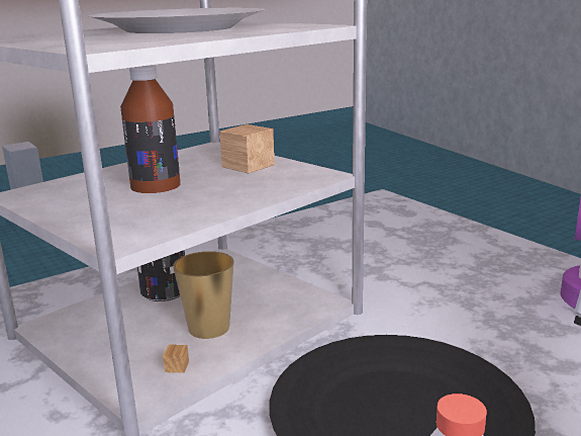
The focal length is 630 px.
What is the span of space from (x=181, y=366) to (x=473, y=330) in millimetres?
366

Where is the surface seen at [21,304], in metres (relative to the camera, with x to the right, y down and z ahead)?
(-0.381, 0.123, 0.897)

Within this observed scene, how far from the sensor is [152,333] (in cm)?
78.6

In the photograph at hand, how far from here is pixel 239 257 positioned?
3.269 feet

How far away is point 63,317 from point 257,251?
1.104 ft

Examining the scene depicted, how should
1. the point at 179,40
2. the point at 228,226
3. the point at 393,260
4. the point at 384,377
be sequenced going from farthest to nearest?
the point at 393,260, the point at 384,377, the point at 228,226, the point at 179,40

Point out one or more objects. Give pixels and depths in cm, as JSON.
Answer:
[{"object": "plate", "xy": [390, 402], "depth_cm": 66.1}, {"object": "cube", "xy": [247, 148], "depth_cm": 79.2}, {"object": "bottle", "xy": [150, 134], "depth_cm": 71.6}, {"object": "cup", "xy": [205, 291], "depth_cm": 73.9}]

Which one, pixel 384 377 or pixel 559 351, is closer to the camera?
pixel 384 377

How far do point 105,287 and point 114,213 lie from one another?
138 mm

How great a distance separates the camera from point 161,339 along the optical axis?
2.534 ft

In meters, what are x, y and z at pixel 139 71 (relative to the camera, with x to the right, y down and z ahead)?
(-0.167, -0.163, 0.705)

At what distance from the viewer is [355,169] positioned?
2.542ft

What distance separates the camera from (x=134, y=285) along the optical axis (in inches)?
35.93

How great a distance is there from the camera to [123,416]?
606mm

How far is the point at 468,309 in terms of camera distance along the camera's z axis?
2.787 feet

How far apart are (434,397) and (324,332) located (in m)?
0.180

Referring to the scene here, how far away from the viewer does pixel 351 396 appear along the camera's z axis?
672 millimetres
